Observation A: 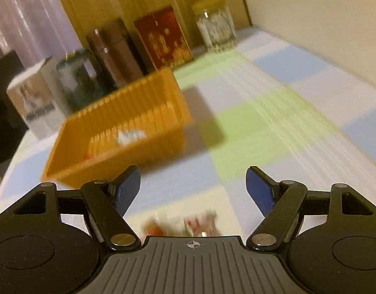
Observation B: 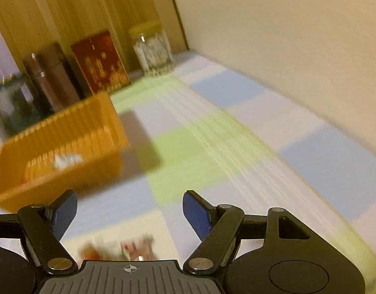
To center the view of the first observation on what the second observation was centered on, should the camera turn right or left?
right

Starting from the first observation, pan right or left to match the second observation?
right

